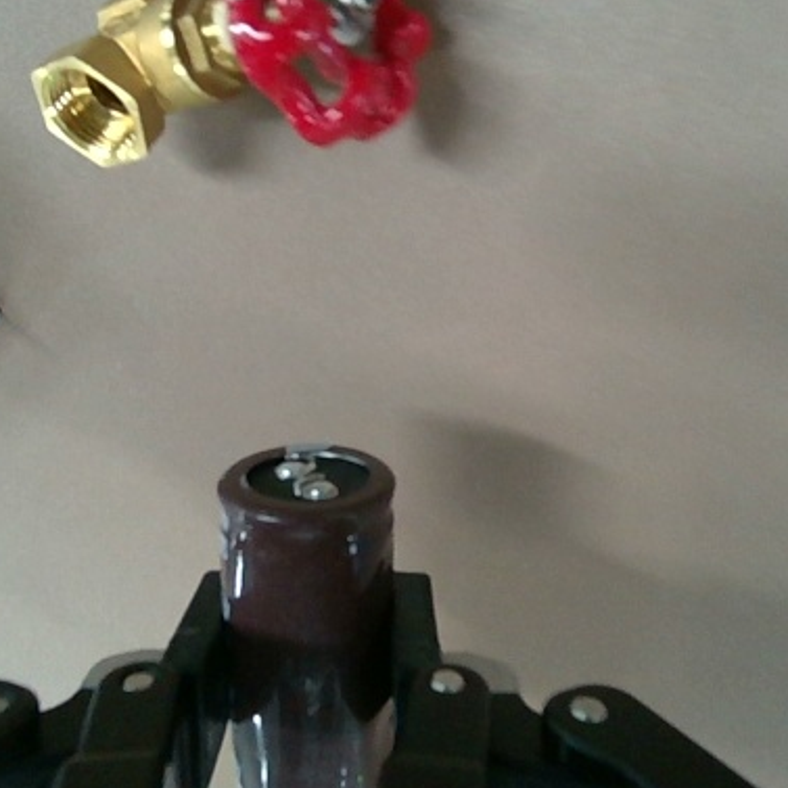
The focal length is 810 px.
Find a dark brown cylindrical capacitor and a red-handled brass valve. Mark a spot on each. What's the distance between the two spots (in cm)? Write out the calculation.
Dark brown cylindrical capacitor: at (308, 550), depth ≈ 12.7 cm
Red-handled brass valve: at (308, 19), depth ≈ 12.5 cm
Gap across the image ≈ 8.3 cm
Depth gap = 12.7 - 12.5 = 0.2 cm
Total distance = √(gap across the image² + depth gap²) = √(8.3² + 0.2²) = 8.3 cm
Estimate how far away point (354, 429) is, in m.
0.20
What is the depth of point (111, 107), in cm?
17.0
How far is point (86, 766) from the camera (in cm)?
9.2
